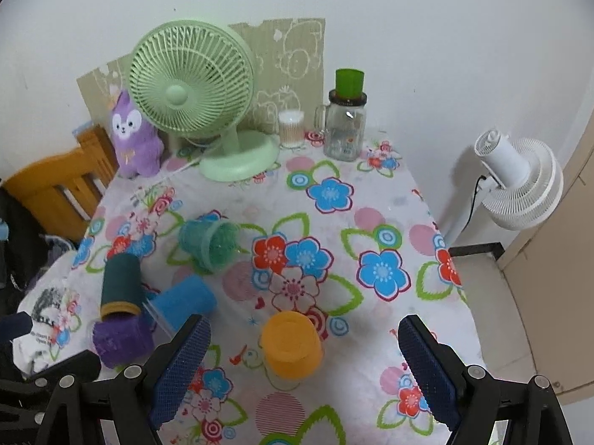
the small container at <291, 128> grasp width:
6 cm
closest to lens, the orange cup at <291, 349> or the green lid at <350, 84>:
the orange cup
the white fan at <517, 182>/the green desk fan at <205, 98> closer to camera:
the green desk fan
